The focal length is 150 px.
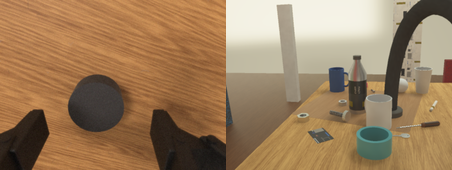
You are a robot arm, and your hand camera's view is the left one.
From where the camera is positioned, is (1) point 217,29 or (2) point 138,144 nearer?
(1) point 217,29

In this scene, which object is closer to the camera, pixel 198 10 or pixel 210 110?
pixel 198 10

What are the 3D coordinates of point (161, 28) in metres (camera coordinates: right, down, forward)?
(0.041, -0.048, 0.130)

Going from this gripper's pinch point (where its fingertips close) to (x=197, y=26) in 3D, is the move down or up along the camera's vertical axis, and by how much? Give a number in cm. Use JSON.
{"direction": "up", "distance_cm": 7.5}

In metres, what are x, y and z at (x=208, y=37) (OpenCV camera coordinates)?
(0.084, -0.042, 0.134)

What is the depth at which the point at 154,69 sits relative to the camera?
14.3 centimetres

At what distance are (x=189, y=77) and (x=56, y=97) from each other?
13.1cm

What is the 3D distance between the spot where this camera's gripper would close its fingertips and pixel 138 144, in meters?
0.093

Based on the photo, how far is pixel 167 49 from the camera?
0.137 m

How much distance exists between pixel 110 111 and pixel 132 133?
2.11 inches

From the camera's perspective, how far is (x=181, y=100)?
0.511 ft

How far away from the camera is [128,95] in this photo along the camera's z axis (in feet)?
0.498

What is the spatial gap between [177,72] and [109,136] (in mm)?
98

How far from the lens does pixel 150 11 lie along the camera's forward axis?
0.125m

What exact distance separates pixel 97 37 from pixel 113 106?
6.2 cm

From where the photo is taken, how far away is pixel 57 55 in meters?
0.136

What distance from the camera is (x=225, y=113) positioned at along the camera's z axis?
0.535 ft

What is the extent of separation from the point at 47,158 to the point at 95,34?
15.0 centimetres

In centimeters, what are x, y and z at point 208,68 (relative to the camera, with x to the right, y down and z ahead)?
(9.0, -1.5, 14.4)

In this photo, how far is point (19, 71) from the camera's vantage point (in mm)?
140

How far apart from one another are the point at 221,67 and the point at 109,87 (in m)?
0.110

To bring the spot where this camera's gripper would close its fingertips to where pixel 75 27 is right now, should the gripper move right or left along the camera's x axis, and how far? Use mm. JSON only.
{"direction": "left", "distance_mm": 22}

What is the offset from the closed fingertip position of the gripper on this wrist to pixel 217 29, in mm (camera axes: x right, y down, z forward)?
(99, -73, 30)

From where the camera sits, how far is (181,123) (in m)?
0.165
